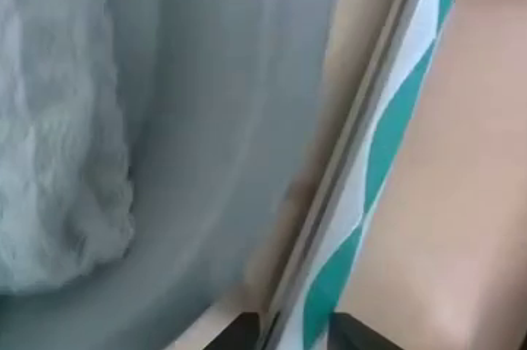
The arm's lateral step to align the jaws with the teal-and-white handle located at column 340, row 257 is 11mm right.
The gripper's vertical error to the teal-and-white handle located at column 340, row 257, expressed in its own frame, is 15mm up.
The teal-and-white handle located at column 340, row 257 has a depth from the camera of 107mm.
